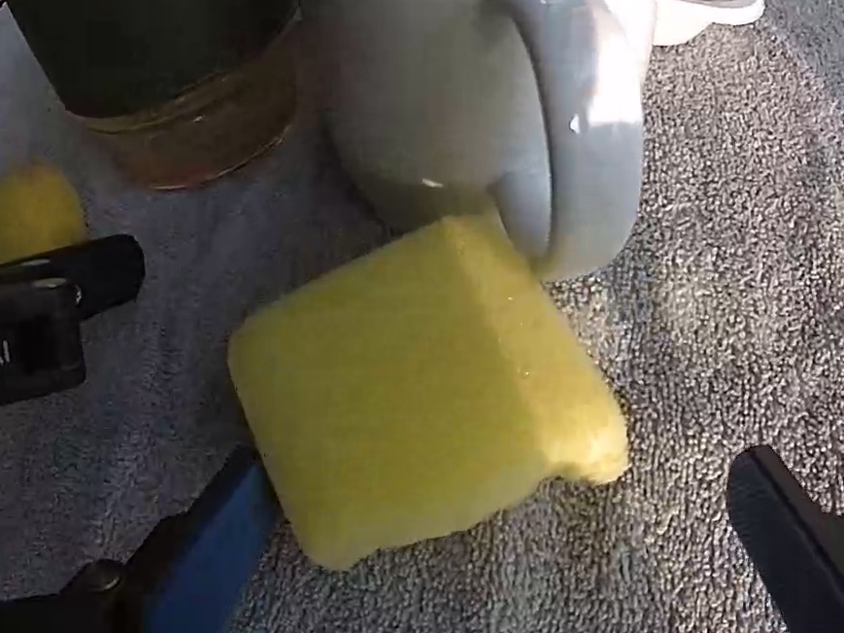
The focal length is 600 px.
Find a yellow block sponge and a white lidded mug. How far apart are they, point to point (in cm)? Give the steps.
Yellow block sponge: at (427, 392), depth ≈ 10.8 cm
White lidded mug: at (482, 3), depth ≈ 9.9 cm
Gap in the image plane ≈ 7.1 cm
Depth gap = 10.8 − 9.9 = 0.9 cm
Distance = √(gap in the image plane² + depth gap²) = √(7.1² + 0.9²) = 7.2 cm
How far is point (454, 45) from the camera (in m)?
0.107
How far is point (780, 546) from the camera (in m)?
0.086
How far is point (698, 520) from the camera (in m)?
0.120
